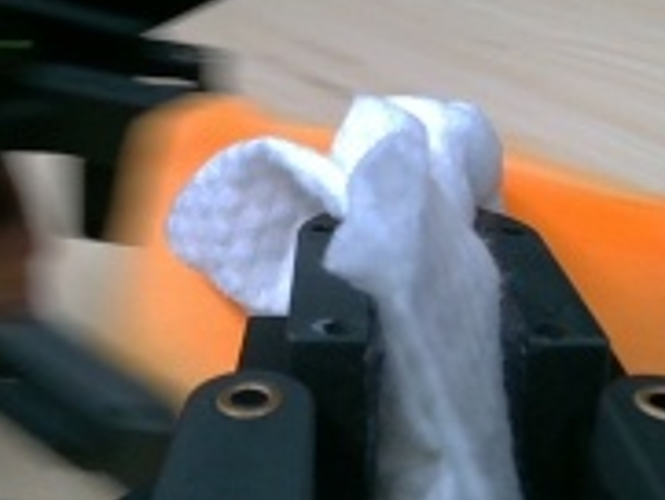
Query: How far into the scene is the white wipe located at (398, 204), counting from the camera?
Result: approximately 0.085 m
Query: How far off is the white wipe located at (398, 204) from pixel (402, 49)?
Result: approximately 0.379 m
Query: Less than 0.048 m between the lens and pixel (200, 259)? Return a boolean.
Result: false
